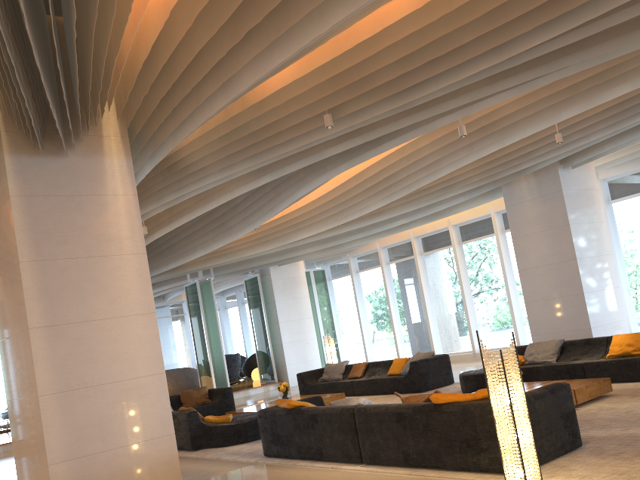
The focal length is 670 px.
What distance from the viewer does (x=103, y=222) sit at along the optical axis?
6760 mm

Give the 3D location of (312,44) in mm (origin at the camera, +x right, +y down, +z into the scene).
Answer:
(-58, -1572, 5510)

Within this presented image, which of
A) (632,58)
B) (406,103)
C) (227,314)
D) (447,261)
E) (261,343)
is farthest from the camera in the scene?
(227,314)

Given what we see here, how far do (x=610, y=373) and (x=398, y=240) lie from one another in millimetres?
10088

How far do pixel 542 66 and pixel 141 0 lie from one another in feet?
12.7

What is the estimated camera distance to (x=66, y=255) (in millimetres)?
6465

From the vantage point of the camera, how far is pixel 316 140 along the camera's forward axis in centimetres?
774

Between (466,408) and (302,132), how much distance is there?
360cm

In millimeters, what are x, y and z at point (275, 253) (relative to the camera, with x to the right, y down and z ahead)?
(-1198, 358, 17862)

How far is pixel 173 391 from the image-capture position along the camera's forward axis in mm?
20000

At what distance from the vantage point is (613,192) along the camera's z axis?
45.9ft

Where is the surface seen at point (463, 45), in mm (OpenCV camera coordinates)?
(1314, -1771, 6223)

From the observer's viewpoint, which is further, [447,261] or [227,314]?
[227,314]

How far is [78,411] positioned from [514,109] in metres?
6.33

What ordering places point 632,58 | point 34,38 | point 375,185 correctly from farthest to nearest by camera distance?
1. point 375,185
2. point 632,58
3. point 34,38

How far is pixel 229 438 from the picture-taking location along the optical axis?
30.7 ft

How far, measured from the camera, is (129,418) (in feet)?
21.2

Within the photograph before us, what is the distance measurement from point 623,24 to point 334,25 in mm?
2968

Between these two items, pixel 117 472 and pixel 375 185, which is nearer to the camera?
pixel 117 472

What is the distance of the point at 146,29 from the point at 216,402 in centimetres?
961

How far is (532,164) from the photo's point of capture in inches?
441

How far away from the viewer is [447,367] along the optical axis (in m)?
12.2
